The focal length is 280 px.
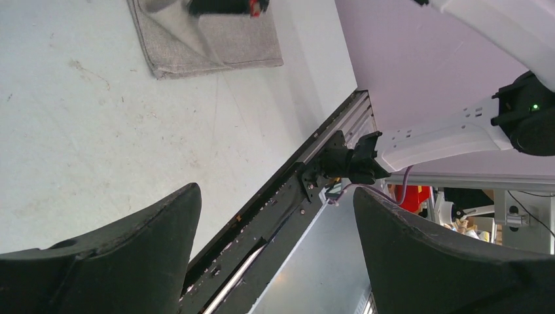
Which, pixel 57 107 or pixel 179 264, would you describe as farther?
pixel 57 107

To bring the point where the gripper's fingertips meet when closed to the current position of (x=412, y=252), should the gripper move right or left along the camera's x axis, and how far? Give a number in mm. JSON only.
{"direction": "right", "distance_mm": 41}

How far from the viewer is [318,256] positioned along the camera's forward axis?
0.615 metres

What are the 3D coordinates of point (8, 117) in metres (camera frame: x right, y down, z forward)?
(-0.238, -0.036, 0.245)

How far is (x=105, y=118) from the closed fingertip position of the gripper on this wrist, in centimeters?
24.9

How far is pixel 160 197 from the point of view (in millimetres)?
349

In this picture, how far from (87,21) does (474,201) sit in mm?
1613

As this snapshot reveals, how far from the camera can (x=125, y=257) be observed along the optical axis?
77 mm

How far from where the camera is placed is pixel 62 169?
0.897ft

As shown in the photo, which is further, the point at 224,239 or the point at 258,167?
the point at 258,167

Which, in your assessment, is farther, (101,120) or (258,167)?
(258,167)

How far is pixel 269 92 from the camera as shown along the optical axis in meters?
0.504

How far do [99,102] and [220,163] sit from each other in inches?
6.87

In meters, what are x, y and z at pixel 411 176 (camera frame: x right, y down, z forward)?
(0.413, 0.056, 0.870)

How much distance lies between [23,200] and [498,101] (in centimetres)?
54.2

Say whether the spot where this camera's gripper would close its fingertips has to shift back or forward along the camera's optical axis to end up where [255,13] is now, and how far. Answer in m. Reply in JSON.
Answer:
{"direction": "forward", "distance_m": 0.168}

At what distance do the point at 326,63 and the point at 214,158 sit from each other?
387 millimetres

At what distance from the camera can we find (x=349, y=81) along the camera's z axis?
742mm

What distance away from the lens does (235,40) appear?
443 millimetres

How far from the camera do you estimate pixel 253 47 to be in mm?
474

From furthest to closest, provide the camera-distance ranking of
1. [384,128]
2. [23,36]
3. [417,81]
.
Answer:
[384,128]
[417,81]
[23,36]

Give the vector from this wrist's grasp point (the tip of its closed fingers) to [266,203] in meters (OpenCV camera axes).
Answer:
(-0.020, 0.061, 0.344)

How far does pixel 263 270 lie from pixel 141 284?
0.424 metres

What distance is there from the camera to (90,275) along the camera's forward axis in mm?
63

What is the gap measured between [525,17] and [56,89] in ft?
1.478

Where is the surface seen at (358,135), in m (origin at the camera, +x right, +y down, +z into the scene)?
(0.216, -0.061, 0.767)

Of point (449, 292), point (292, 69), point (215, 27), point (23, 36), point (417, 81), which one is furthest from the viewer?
point (417, 81)
